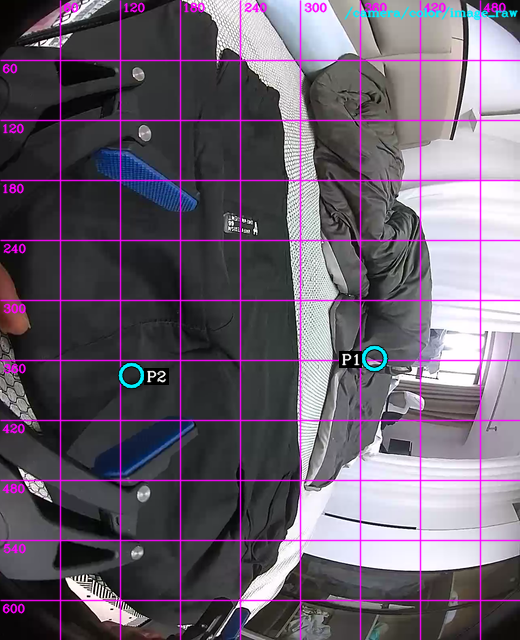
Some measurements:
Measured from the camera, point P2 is 16 centimetres away.
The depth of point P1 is 72 centimetres.
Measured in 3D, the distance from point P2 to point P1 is 72 centimetres.
